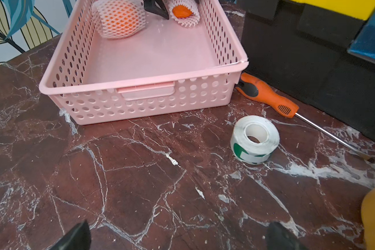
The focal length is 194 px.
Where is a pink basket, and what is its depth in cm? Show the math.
Pixel: (144, 92)
Edges: (52, 56), (234, 31)
Apparent size = sqrt((234 - 52)**2 + (56 - 31)**2) = 184 px
Real size ~ 25.2 cm
Distance = focal length * real size / apparent size = 194 * 25.2 / 184 = 26.6 cm
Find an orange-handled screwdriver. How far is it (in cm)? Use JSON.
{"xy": [268, 98], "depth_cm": 28.1}
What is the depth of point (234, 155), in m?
0.254
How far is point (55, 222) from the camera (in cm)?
22.3
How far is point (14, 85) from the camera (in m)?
0.367
